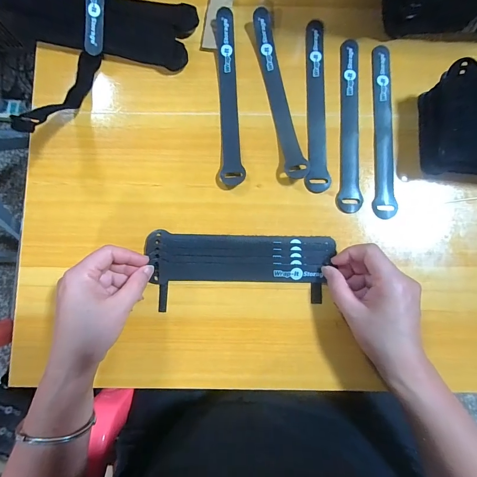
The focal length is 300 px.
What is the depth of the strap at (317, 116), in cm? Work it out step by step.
Opposite edges: (317, 20), (317, 193)
Real size: about 20.3 cm
Size in pixels = 193 - 20 = 173 px
Depth = focal length * real size / size in pixels = 300 * 20.3 / 173 = 35.2 cm
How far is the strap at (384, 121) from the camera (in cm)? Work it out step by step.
Opposite edges: (385, 46), (384, 219)
Real size: about 19.7 cm
Size in pixels = sqrt((385 - 384)^2 + (219 - 46)^2) = 173 px
Depth = focal length * real size / size in pixels = 300 * 19.7 / 173 = 34.2 cm
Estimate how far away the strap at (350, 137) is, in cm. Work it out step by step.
Opposite edges: (349, 40), (349, 213)
Real size: about 20.0 cm
Size in pixels = 213 - 40 = 173 px
Depth = focal length * real size / size in pixels = 300 * 20.0 / 173 = 34.7 cm
